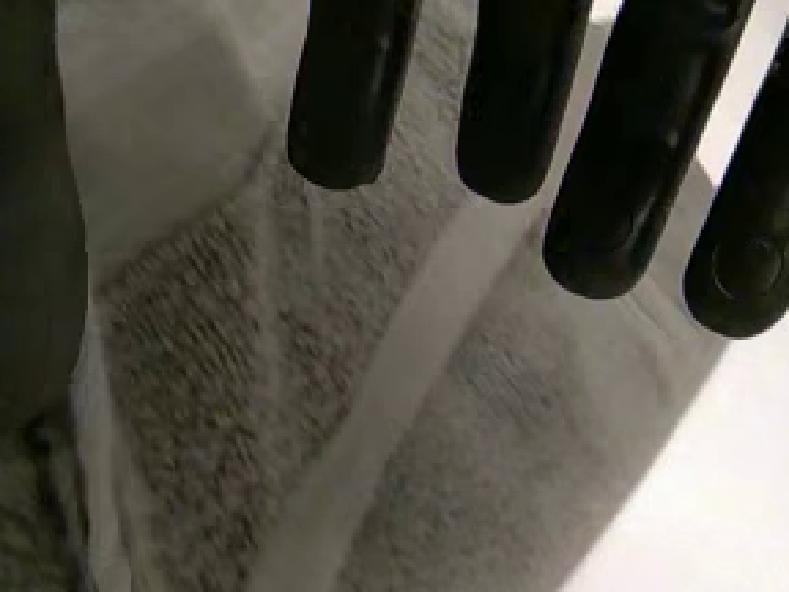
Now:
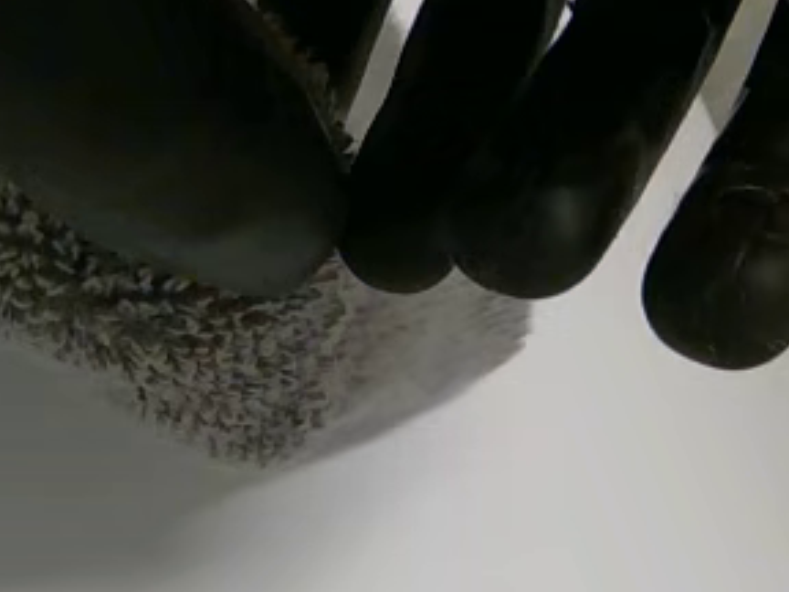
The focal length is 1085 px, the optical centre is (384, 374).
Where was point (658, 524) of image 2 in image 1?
out of view
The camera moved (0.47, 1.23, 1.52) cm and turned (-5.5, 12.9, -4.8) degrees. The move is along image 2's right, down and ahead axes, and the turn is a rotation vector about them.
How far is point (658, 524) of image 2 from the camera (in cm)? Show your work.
Match in image 1: out of view, so can't triangulate
Depth: about 39.1 cm
